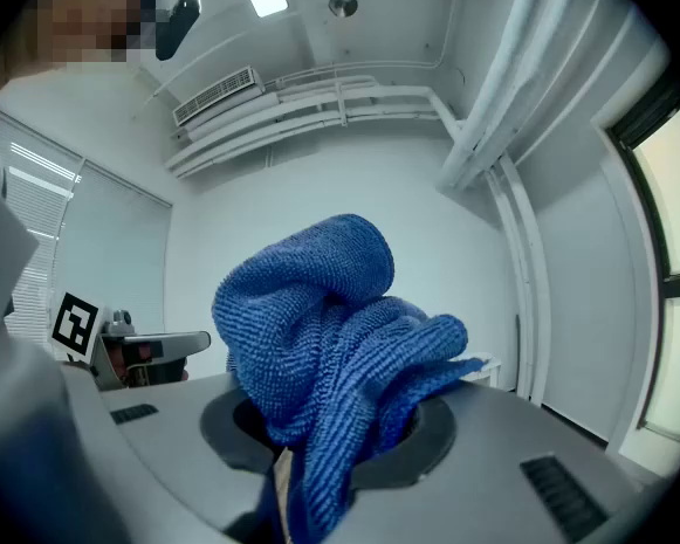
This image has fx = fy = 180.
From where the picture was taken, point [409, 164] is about 1471 mm away.
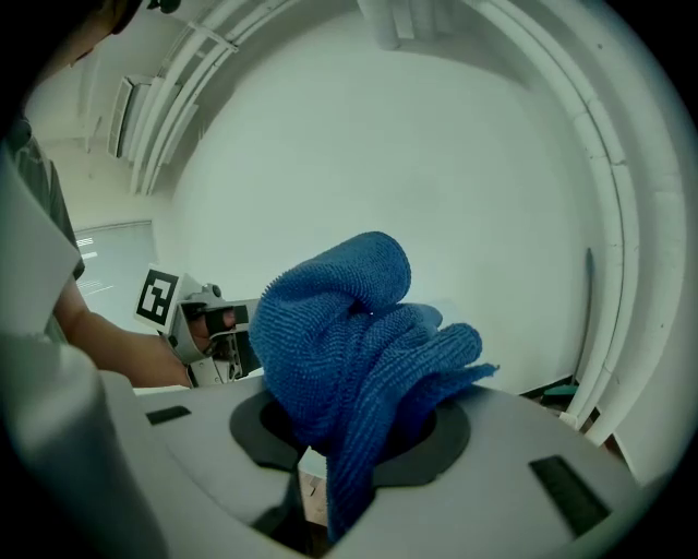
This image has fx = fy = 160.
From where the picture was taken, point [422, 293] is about 657 mm away.
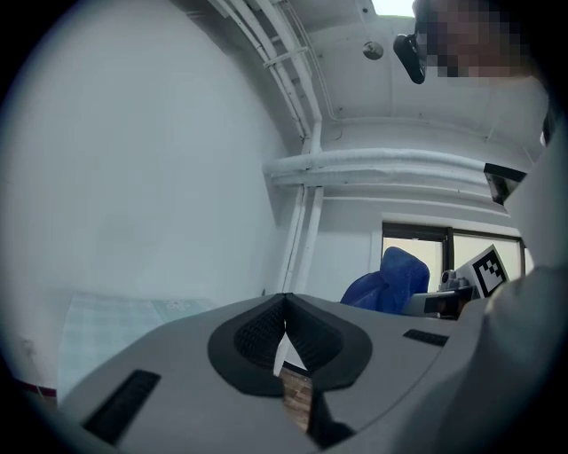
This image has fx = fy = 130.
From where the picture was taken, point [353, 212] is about 1300 mm away.
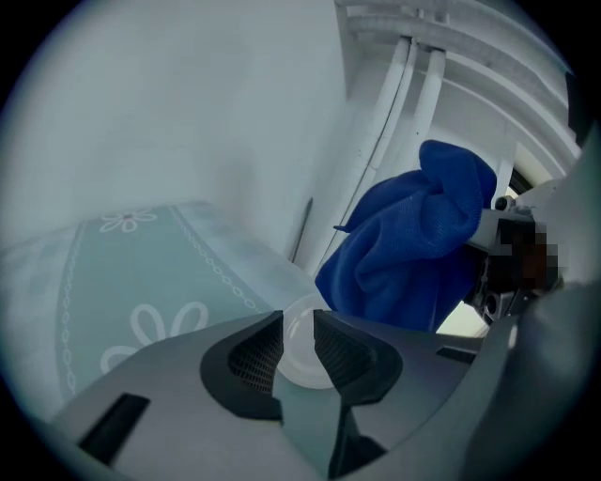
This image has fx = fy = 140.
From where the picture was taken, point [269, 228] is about 827 mm away.
